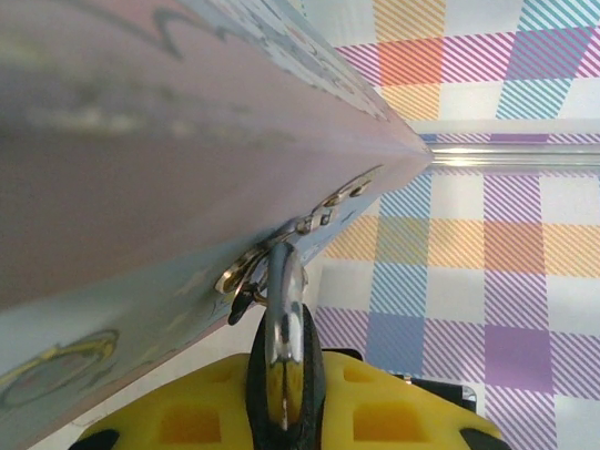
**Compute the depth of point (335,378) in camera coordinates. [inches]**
3.2 inches

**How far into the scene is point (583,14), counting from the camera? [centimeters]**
51.7 centimeters

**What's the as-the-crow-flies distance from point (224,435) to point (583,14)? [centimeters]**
63.5 centimeters

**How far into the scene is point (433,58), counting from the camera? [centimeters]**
60.5 centimeters

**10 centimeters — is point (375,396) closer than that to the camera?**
yes

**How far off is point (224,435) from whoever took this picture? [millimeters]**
64 millimeters

